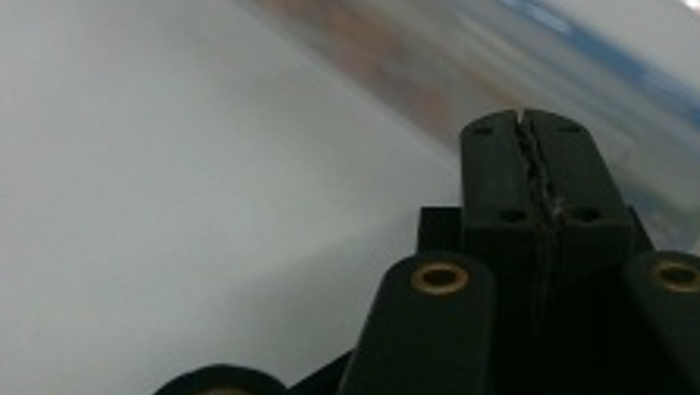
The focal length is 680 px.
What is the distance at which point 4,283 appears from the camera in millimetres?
174

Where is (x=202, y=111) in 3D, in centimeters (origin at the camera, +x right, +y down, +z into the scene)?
(-3.9, -2.4, 19.1)

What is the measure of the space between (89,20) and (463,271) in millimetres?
174

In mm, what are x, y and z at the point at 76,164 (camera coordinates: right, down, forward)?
(-69, -9, 188)

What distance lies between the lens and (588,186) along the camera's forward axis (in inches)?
3.32

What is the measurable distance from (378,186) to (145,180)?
0.059 m

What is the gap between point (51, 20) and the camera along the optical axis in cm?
21.3

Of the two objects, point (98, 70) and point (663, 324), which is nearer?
point (663, 324)

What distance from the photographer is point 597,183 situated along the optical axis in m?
0.086

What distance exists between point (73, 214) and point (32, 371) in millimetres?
38

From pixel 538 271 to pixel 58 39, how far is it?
0.177 meters

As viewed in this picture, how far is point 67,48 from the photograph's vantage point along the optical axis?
0.679 ft

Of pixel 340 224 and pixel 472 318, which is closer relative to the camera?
pixel 472 318

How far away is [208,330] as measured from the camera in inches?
6.39

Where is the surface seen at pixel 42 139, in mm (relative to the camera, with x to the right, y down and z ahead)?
(-80, -16, 193)

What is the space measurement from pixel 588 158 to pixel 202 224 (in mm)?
109

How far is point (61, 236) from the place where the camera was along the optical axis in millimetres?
178

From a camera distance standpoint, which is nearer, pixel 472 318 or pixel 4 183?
pixel 472 318

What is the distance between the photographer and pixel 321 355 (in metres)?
0.155

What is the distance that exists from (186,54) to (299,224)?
0.066 metres

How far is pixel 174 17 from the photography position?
20.9 cm
